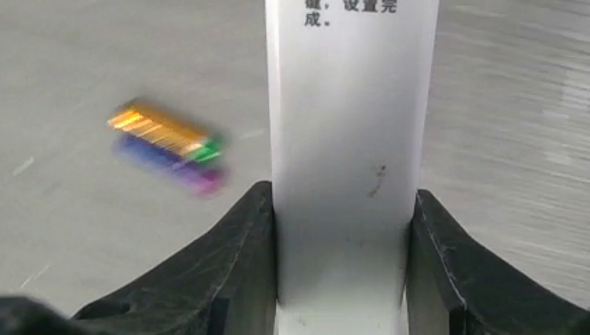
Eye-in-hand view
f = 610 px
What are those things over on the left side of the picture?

Blurry, colourful stick-like items

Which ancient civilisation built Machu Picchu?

Machu Picchu was built by the Inca.

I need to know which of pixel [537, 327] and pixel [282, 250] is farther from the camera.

Pixel [282, 250].

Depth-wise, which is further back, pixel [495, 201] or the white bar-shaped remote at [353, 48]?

Pixel [495, 201].

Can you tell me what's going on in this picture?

A gripper with two black fingers is holding a long white object with Chinese text on it above a grey surface, with some blurry colourful items to the left.

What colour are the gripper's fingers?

The gripper's fingers are black.

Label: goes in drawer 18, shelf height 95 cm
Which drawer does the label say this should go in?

The label says it goes in drawer 18.

